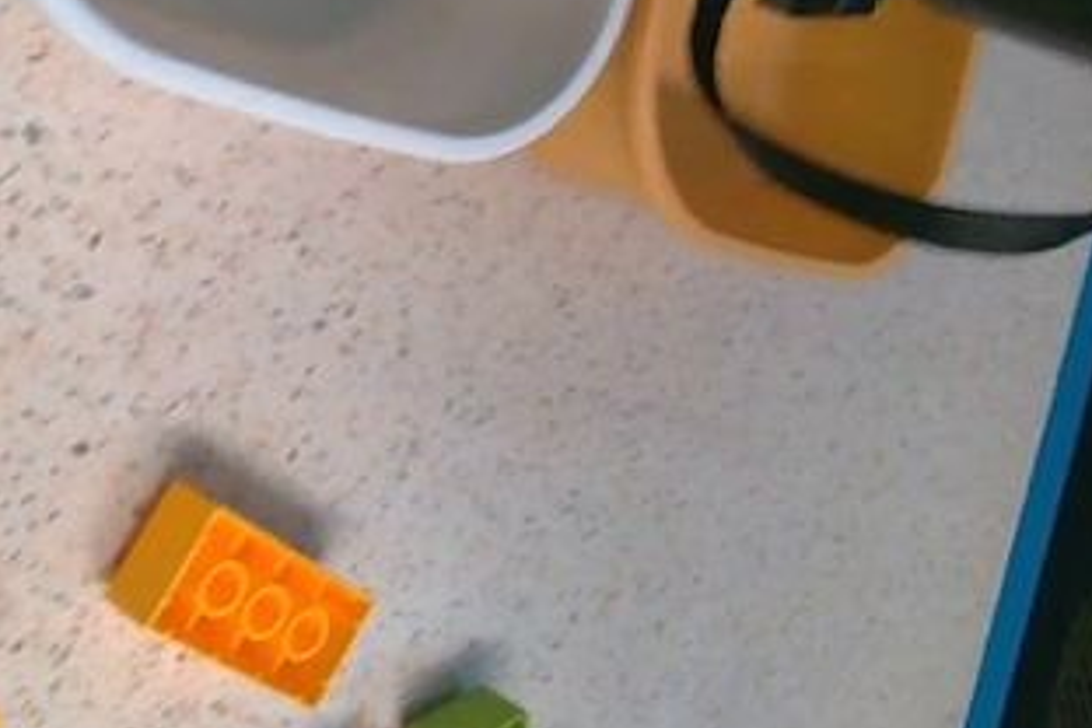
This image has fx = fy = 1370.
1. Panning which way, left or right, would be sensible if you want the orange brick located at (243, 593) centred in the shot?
Left.
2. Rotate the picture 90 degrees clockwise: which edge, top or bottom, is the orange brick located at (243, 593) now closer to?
Top.
